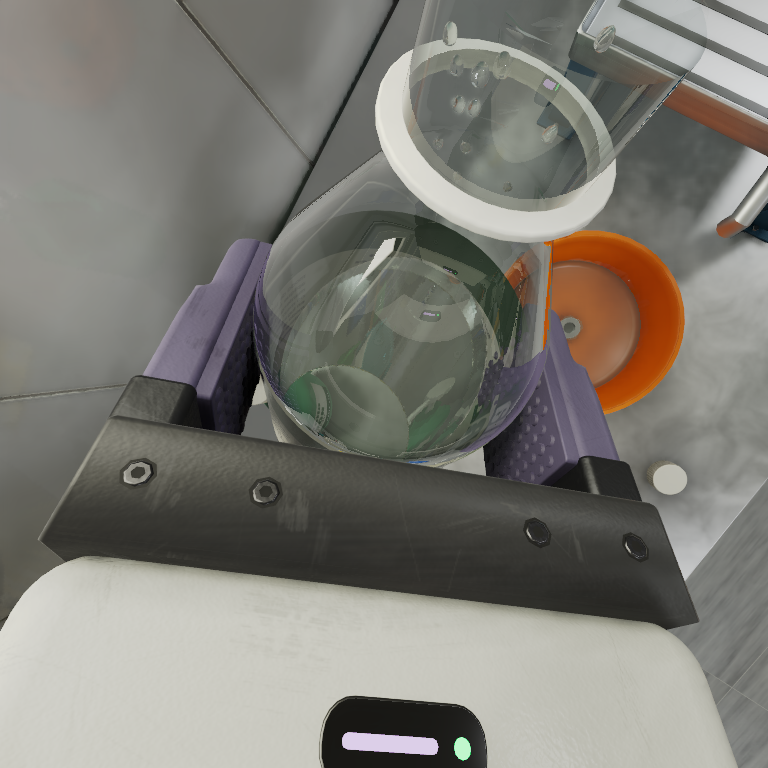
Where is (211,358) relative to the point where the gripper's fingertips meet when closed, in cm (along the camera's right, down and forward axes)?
(-3.6, 1.4, -4.7)

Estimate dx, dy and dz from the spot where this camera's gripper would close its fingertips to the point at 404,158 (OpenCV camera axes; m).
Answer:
(0.001, -0.007, -0.081)

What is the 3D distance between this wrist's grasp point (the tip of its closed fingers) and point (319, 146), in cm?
46.4

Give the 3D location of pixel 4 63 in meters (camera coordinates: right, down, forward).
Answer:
(-0.191, -0.161, 0.211)

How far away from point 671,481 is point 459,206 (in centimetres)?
50.0

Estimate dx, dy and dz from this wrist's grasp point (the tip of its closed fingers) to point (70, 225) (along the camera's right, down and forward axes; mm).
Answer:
(-216, -89, 156)

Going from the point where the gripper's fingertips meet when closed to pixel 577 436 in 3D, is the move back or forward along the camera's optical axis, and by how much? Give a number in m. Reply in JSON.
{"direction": "back", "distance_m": 0.039}

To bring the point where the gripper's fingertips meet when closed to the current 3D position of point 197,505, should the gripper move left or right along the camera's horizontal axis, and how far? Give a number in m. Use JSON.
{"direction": "left", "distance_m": 0.028}

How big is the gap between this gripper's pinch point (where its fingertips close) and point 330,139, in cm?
44.6

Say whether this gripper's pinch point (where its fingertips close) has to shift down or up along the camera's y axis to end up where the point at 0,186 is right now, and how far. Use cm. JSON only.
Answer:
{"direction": "up", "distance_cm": 9.3}

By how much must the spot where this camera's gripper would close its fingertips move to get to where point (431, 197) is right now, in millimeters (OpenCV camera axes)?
(4, -2, -82)

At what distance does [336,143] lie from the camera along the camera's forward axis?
19.03 inches

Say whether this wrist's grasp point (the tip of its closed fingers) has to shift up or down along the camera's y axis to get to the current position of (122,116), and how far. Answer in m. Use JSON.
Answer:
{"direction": "up", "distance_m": 0.158}

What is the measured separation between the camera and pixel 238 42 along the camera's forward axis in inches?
12.75

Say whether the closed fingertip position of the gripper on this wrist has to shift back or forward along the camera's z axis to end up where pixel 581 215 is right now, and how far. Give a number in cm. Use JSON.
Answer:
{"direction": "back", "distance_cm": 7.8}

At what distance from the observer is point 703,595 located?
127.6 cm

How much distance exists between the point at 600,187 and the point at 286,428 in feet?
0.285

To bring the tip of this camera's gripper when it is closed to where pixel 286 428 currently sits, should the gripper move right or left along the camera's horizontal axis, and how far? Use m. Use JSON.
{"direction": "left", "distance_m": 0.028}

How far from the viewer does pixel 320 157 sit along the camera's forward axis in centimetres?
48.8
